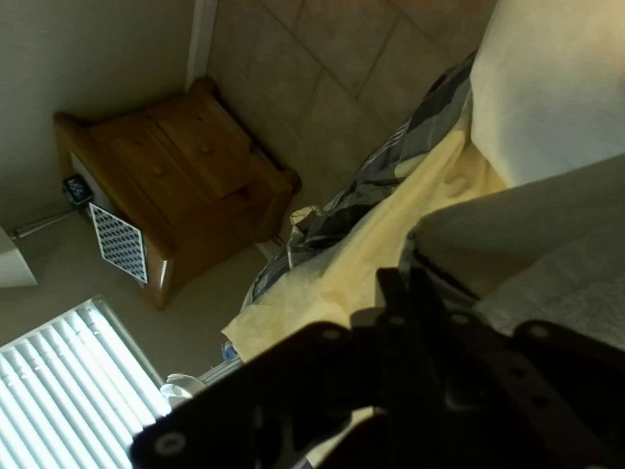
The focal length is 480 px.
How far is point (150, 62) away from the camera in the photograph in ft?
5.739

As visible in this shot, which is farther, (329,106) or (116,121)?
(116,121)

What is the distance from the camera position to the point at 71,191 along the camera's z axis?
169.1cm

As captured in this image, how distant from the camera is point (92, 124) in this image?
5.774 ft

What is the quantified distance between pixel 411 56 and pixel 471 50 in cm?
18.0

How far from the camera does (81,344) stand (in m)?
1.761

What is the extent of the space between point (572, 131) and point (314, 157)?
1.587 meters

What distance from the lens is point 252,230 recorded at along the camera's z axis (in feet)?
6.584

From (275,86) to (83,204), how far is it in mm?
808

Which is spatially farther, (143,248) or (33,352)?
(33,352)

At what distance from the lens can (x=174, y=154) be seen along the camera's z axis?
5.855ft

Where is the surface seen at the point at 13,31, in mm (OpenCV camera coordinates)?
(-814, -553, 1318)

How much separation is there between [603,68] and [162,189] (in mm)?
1615

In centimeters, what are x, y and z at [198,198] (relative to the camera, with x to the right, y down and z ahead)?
(-40.8, -12.7, 171.3)

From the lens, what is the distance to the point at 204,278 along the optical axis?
1986 mm

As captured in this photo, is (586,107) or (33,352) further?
(33,352)

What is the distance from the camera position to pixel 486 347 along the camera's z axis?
0.108 metres
